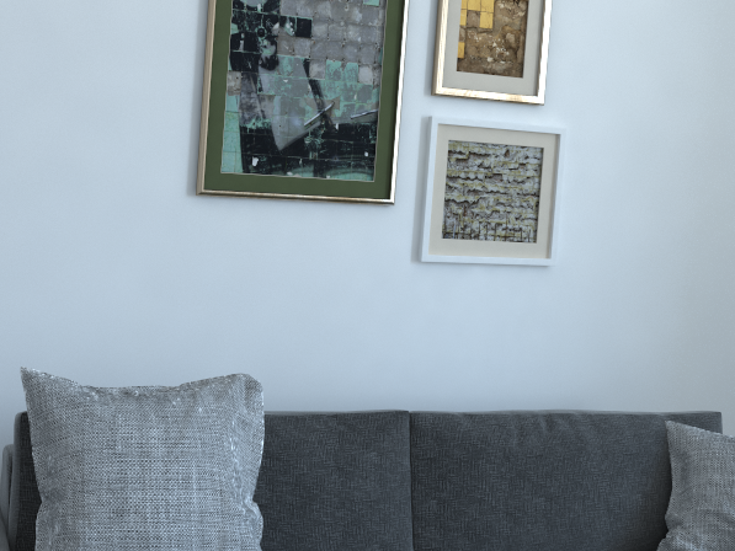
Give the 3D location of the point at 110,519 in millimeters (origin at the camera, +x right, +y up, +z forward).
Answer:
(-502, -476, 2115)

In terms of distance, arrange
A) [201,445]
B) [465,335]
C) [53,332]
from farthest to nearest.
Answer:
[465,335] > [53,332] > [201,445]

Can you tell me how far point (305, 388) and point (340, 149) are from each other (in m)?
0.66

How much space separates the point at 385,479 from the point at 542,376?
790mm

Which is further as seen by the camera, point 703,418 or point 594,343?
point 594,343

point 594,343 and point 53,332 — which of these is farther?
point 594,343

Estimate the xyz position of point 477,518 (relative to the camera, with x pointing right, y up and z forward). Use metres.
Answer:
(0.27, -0.59, 2.72)

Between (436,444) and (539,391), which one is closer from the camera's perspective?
(436,444)

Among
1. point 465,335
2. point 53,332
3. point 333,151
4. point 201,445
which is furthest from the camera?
point 465,335

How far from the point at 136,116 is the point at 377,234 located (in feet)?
2.43

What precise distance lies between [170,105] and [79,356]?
685 millimetres

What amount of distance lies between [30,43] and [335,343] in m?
1.13

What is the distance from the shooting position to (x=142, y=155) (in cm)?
274

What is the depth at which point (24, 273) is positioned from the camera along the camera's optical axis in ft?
8.75

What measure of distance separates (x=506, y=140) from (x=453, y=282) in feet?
1.42

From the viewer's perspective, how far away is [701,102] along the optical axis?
11.0 ft

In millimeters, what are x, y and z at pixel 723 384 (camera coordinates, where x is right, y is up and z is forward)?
(1114, -339, 3509)

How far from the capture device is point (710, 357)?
3.48 meters

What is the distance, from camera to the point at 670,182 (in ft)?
11.0

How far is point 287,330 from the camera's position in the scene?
116 inches

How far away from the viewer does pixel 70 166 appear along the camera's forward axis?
2677mm

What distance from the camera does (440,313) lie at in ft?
10.2

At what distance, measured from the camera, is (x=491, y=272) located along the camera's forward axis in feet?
10.4
